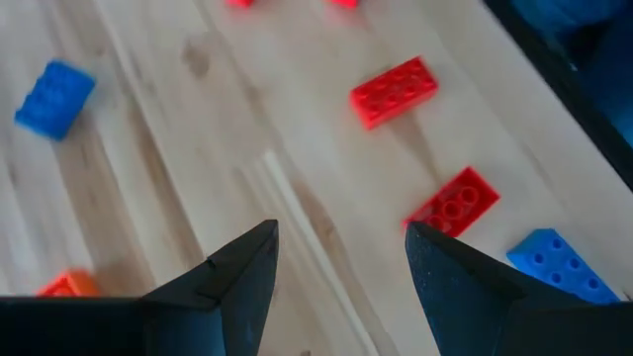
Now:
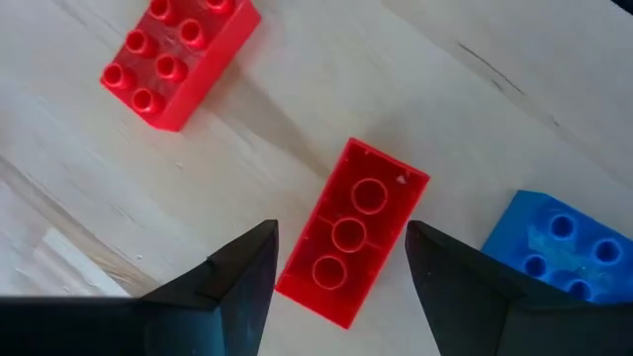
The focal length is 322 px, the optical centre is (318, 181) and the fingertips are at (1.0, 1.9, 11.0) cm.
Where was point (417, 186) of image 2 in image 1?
[493, 199]
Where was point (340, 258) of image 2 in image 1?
[445, 219]
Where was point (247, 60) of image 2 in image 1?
[419, 110]
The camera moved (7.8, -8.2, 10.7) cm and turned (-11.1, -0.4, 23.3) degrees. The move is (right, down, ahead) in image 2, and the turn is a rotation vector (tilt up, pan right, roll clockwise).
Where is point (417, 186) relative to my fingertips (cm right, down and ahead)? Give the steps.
Same point in image 1: (493, 199)
Lens distortion: small
Corrected for the turn = (493, 199) rotated by (11.1, 0.4, -23.3) degrees = (481, 64)
Shift in y = 64 − 186 = -122 px
Pixels from centre = 64 − 181 = -117 px
Depth = (focal length × move down − pixels from centre × move ahead) ÷ shift = (322 × (-8.2) − (-117) × 10.7) ÷ (-122) = (-2640.4 − (-1251.9)) ÷ (-122) = -1388.5 ÷ (-122) = 11.4 cm
Right of the camera = (x − centre x) × depth ÷ focal length = (417 − 318) × 11.4 ÷ 322 = 3.5 cm
Down from the camera = (y − centre y) × depth ÷ focal length = (186 − 181) × 11.4 ÷ 322 = 0.2 cm
From the fingertips = (right, down, depth) − fingertips = (3.5, 0.2, 11.4) − (1.0, 1.9, 11.0) = (2.5, -1.7, 0.4) cm
Between the fingers? maybe
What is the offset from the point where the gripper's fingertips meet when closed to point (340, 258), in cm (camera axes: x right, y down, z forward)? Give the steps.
Same point in image 1: (445, 219)
Lens distortion: small
Corrected for the turn = (445, 219) rotated by (11.1, 0.4, -23.3) degrees = (441, 104)
Shift in y = 104 − 258 = -154 px
Pixels from centre = 104 − 181 = -77 px
Depth = (focal length × move down − pixels from centre × move ahead) ÷ shift = (322 × (-8.2) − (-77) × 10.7) ÷ (-154) = (-2640.4 − (-823.9)) ÷ (-154) = -1816.5 ÷ (-154) = 11.8 cm
Right of the camera = (x − centre x) × depth ÷ focal length = (340 − 318) × 11.8 ÷ 322 = 0.8 cm
Down from the camera = (y − centre y) × depth ÷ focal length = (258 − 181) × 11.8 ÷ 322 = 2.8 cm
From the fingertips = (right, down, depth) − fingertips = (0.8, 2.8, 11.8) − (1.0, 1.9, 11.0) = (-0.2, 0.9, 0.8) cm
Between the fingers? maybe
